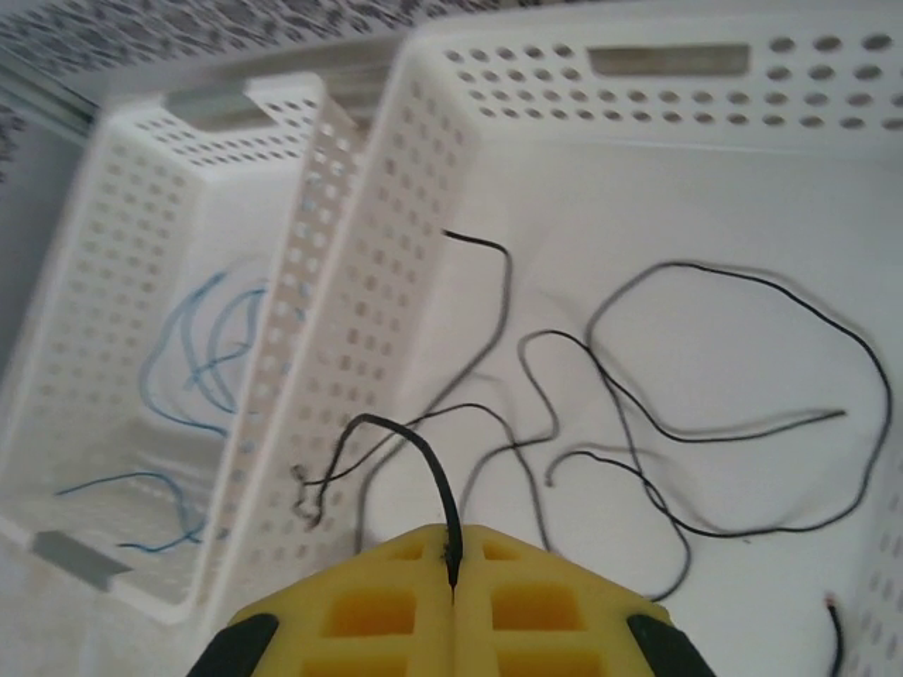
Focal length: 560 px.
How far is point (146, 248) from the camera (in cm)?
42.5
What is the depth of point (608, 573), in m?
0.257
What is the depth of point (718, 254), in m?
0.264
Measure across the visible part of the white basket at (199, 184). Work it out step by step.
Real span ≈ 29.9 cm
Edge pixels: (75, 573), (251, 80)
Span in the image = √((251 - 75)² + (573 - 80)²) = 523 px
